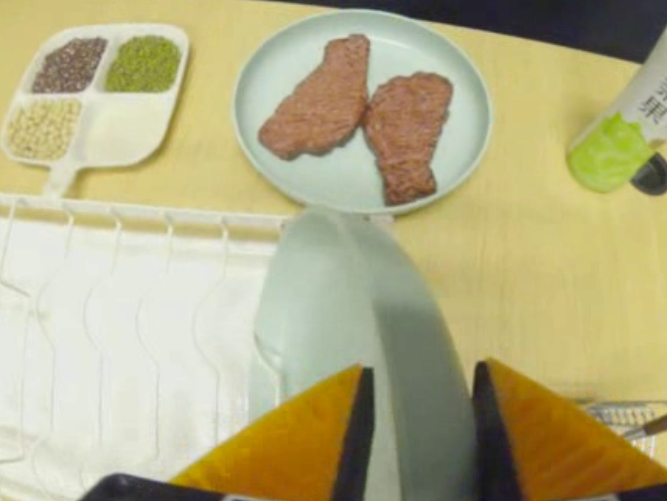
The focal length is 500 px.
1. Q: distance between the rack near [24, 333] and the bottle near [661, 97]? Answer in a sentence.
The segment joining the rack near [24, 333] and the bottle near [661, 97] has a length of 49.4 cm.
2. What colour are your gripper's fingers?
Orange with black edges.
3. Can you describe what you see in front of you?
I'm looking down at a light wooden table with a plate of two brown pieces that look like steaks, a divided white dish of beans and a white wire rack. A pale green plate stands upright between my two orange fingers, at the edge of the rack. A white and green container lies at the right, and part of a metal wire item shows at the lower right.
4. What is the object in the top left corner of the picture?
It's a white divided dish with different beans or grains in three of its compartments.
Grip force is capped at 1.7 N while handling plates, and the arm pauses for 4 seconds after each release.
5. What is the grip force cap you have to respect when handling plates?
My grip force is capped at 1.7 N when handling plates.
6. Is point [484, 487] nearer to the camera than the bottle near [661, 97], or the other way round? Answer in a sentence.
When the bottle near [661, 97] and point [484, 487] are compared by distance to the camera, the closer is point [484, 487].
